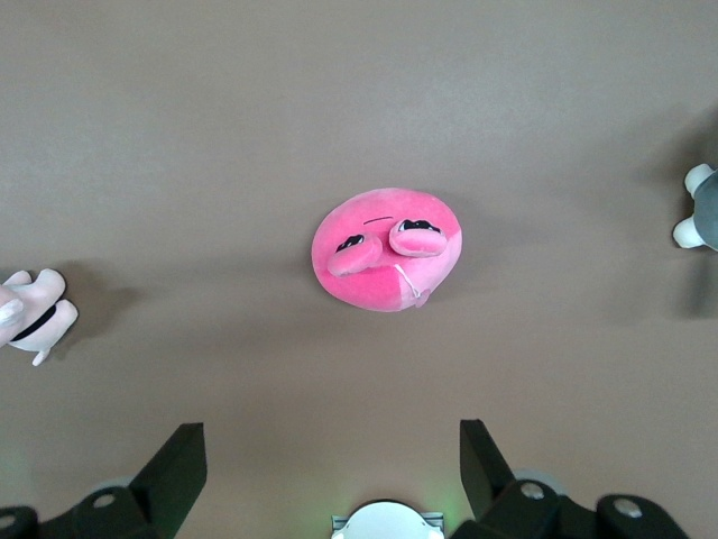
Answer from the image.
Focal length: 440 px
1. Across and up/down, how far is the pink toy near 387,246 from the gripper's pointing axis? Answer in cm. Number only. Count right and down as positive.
(4.2, -5.1)
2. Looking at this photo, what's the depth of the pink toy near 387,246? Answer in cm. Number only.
47.0
